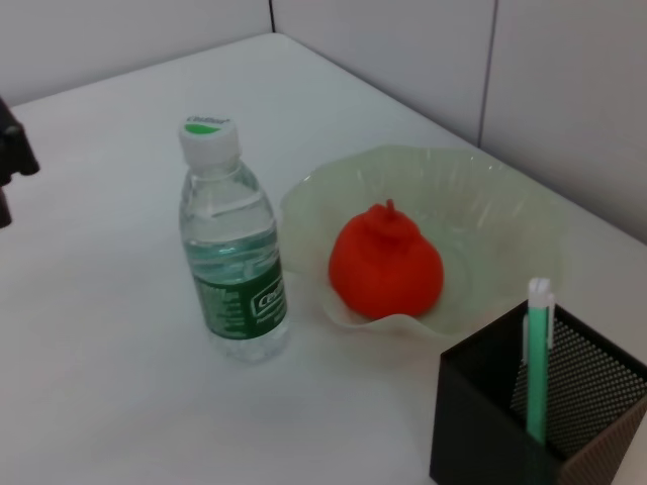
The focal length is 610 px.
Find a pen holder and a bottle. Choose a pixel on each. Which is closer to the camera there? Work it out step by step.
Pen holder: at (483, 447), depth ≈ 29.5 cm
Bottle: at (227, 224), depth ≈ 36.3 cm
Depths: 29.5 < 36.3
Closer to the camera: pen holder
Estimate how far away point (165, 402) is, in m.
0.410
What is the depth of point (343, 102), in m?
0.723
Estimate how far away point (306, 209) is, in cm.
49.7
